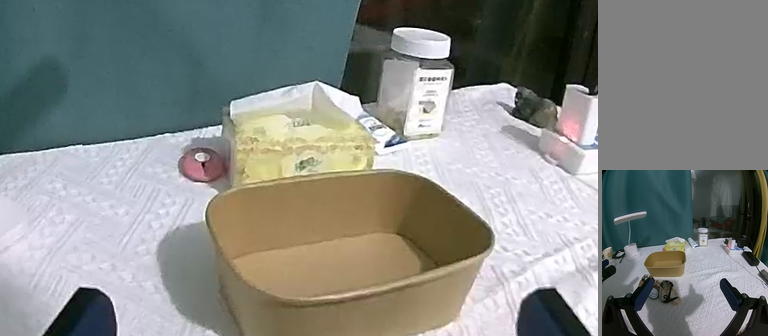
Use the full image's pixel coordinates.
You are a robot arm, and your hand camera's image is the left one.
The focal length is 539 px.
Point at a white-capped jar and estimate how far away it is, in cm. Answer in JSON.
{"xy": [418, 82], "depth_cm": 55.8}
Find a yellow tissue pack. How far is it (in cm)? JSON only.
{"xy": [299, 139], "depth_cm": 43.7}
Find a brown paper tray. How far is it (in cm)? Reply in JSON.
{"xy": [352, 257], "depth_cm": 37.0}
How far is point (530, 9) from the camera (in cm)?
133.9
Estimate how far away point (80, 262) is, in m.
0.33
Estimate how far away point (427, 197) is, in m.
0.38
